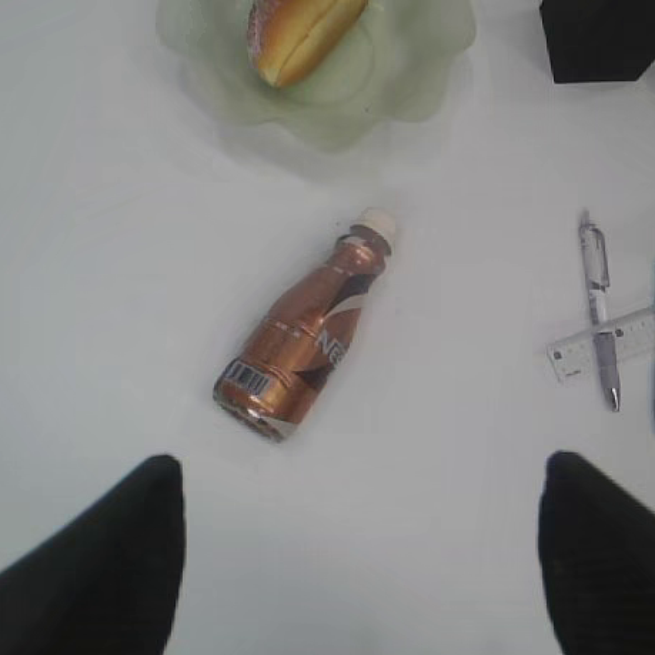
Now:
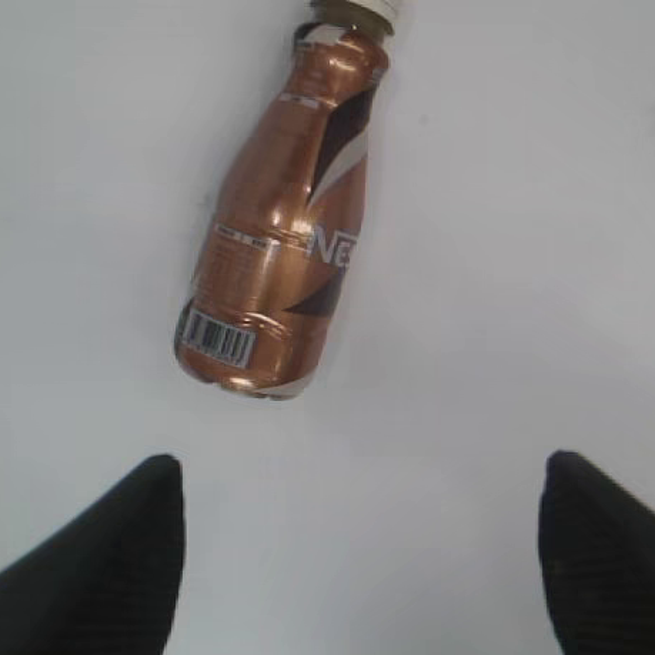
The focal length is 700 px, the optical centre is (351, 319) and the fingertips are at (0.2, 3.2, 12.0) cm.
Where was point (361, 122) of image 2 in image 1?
[363, 290]
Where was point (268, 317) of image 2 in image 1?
[284, 372]
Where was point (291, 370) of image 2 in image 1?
[286, 412]
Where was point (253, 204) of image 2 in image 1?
[293, 310]
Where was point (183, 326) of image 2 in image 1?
[226, 372]
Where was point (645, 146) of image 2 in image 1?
[524, 360]
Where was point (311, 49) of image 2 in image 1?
[345, 246]
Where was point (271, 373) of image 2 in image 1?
[274, 408]
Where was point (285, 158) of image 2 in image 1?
[318, 293]
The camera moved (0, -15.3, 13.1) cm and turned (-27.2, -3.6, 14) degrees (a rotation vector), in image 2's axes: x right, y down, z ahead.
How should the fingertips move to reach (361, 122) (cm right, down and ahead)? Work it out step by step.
Match in image 1: (363, 290)
Lens distortion: small
With the camera's turn undone = (363, 290) rotated by (27.2, 3.6, -14) degrees = (359, -84)
Shift in y = -84 - 122 = -206 px
Pixels from centre = -84 - 319 = -403 px
Depth = (focal length * move down - pixels from centre * move ahead) / shift = (700 * (-15.3) - (-403) * 13.1) / (-206) = (-10710 - (-5279.3)) / (-206) = -5430.7 / (-206) = 26.4 cm
Right of the camera = (x - centre x) * depth / focal length = (361 - 351) * 26.4 / 700 = 0.4 cm
Down from the camera = (y - centre y) * depth / focal length = (122 - 319) * 26.4 / 700 = -7.4 cm
Offset = (right, down, depth) - fingertips = (0.4, -7.4, 26.4) - (0.2, 3.2, 12.0) = (0.2, -10.6, 14.4) cm
Between the fingers? no
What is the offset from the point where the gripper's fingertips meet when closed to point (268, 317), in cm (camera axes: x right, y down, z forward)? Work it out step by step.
Match in image 1: (284, 372)
Lens distortion: small
With the camera's turn undone = (284, 372) rotated by (27.2, 3.6, -14) degrees = (298, 39)
Shift in y = 39 - 317 = -278 px
Pixels from centre = 39 - 319 = -280 px
Depth = (focal length * move down - pixels from centre * move ahead) / shift = (700 * (-15.3) - (-280) * 13.1) / (-278) = (-10710 - (-3668)) / (-278) = -7042 / (-278) = 25.3 cm
Right of the camera = (x - centre x) * depth / focal length = (268 - 351) * 25.3 / 700 = -3.0 cm
Down from the camera = (y - centre y) * depth / focal length = (317 - 319) * 25.3 / 700 = -0.1 cm
Offset = (right, down, depth) - fingertips = (-3.0, -0.1, 25.3) - (0.2, 3.2, 12.0) = (-3.2, -3.3, 13.3) cm
Between the fingers? no
